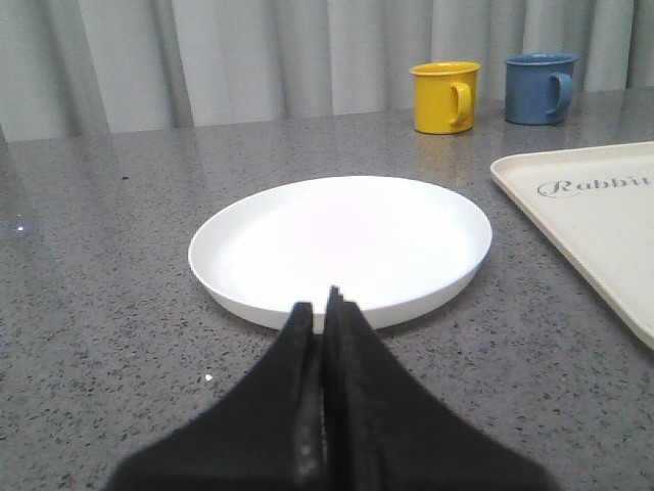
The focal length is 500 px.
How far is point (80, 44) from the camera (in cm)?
67.8
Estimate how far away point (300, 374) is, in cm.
8.3
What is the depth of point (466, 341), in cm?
23.4
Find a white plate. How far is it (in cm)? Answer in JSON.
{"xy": [342, 244], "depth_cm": 33.6}
